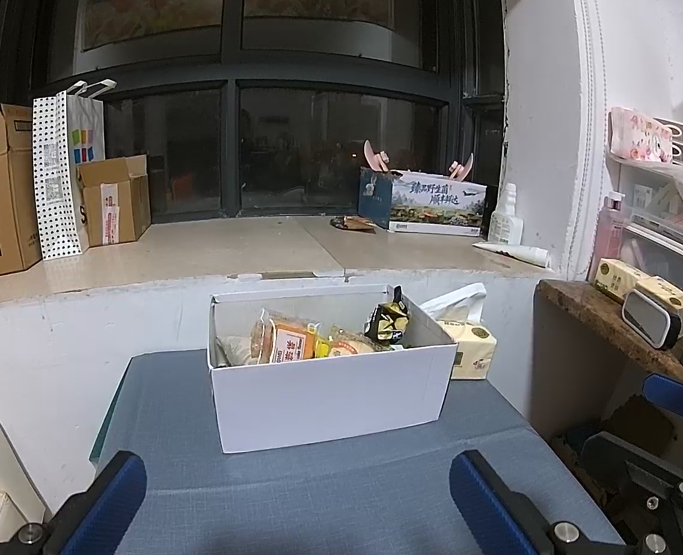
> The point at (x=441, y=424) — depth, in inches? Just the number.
17.8
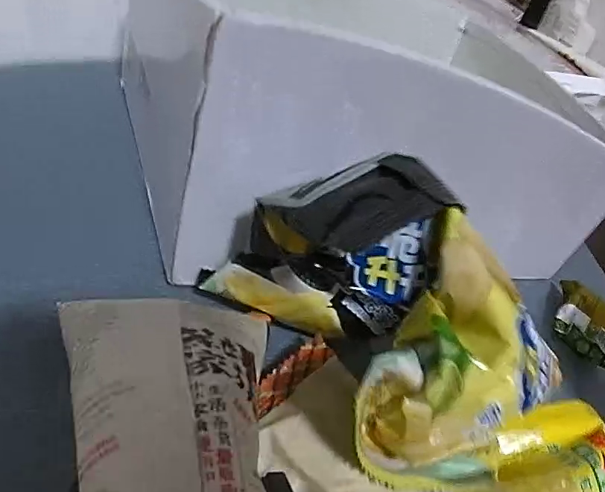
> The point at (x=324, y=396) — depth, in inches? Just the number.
6.1
